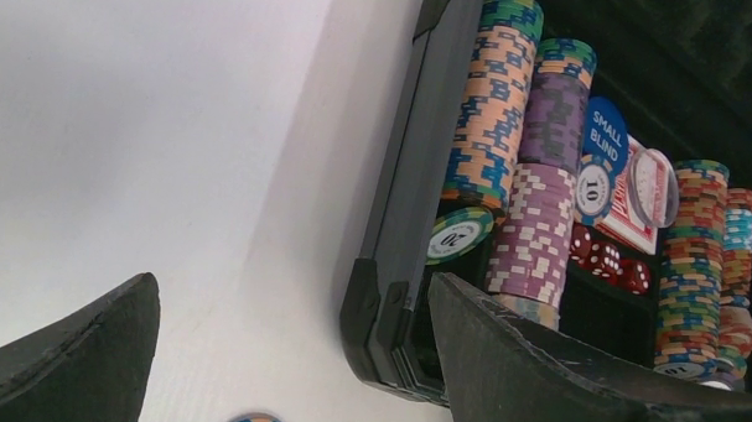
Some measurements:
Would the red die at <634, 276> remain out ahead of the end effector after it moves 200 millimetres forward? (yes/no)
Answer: no
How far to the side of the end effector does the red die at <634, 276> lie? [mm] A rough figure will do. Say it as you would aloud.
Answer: right by two hundred three millimetres
